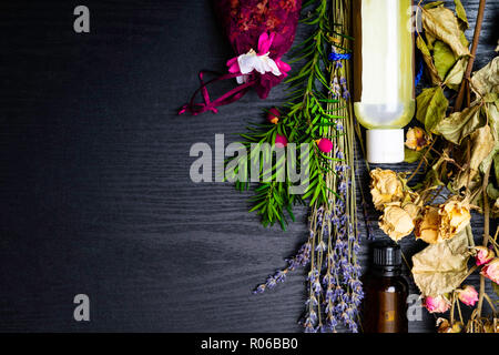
how far away is the cream dried rose at column 385, row 188 from the camera in this shot
Roughly is fine.
Approximately 0.47 meters.
Find the depth of the black dropper cap at column 387, row 257. Roughly is fine.
The black dropper cap at column 387, row 257 sits about 0.48 meters away.
Tell me the distance from the viewpoint to the white and pink flower at column 257, row 61. Roughly is fine.
Looks like 0.45 meters.
